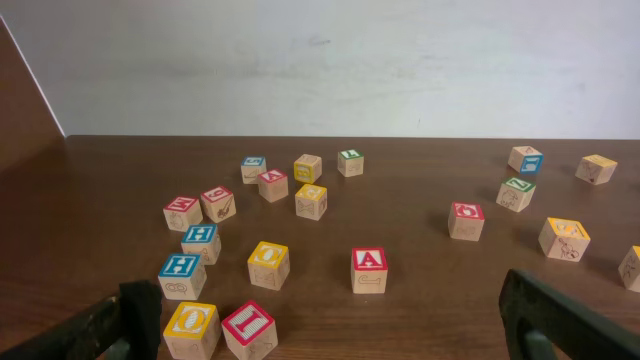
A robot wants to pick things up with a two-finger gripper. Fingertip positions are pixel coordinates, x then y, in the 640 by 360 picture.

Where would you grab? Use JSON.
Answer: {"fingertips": [[523, 232], [601, 259]]}

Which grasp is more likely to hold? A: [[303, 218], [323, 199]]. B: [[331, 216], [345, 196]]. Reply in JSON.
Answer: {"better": "A", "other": "slips"}

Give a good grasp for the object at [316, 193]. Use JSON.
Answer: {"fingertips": [[293, 202], [331, 213]]}

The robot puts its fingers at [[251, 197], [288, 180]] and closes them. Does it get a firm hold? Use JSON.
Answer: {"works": true}

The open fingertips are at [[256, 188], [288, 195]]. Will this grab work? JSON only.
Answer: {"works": true}

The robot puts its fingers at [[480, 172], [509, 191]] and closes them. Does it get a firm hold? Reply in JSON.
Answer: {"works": false, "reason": "finger_hits_object"}

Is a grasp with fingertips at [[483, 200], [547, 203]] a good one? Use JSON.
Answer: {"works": true}

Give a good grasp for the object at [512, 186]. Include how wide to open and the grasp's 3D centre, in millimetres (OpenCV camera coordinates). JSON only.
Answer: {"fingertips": [[493, 199], [533, 200]], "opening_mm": 51, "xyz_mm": [251, 25, 420]}

